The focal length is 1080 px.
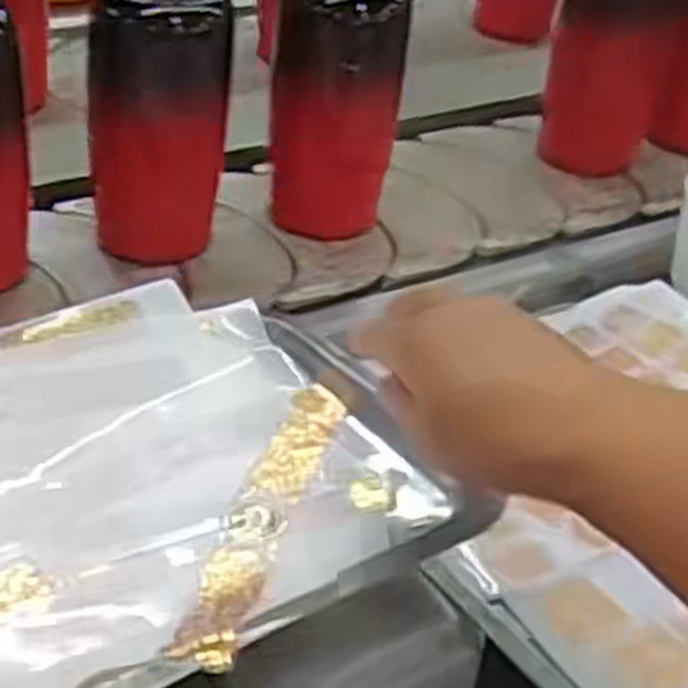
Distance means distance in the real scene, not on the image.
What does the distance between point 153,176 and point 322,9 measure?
14.1cm

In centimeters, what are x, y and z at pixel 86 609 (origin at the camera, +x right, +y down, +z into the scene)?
(-9.9, 10.2, 40.8)

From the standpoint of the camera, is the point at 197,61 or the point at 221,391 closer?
the point at 221,391

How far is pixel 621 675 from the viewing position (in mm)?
463

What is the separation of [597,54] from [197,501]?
0.520 meters

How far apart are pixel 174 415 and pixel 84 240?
0.219 m

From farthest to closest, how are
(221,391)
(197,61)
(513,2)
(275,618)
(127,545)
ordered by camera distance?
(513,2) → (197,61) → (221,391) → (127,545) → (275,618)

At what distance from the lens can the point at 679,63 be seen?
872mm

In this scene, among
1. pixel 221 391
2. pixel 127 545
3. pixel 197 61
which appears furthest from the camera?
pixel 197 61

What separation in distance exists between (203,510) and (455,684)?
0.126m

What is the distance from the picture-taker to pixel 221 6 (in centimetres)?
60.3

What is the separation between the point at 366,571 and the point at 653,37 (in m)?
0.581

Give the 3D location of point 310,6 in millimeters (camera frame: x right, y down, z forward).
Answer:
(-20, -201, 644)

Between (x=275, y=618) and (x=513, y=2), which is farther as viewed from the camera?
(x=513, y=2)

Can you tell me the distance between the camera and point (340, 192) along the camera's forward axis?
713 mm

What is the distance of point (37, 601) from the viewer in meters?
0.408

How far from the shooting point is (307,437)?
510 millimetres

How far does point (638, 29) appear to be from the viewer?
82.2cm

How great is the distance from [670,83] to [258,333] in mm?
484

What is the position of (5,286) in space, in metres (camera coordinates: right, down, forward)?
(-0.202, -0.035, 0.632)

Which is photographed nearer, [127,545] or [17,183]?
[127,545]

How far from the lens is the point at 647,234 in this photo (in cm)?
74.9

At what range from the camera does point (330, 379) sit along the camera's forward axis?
1.783 ft
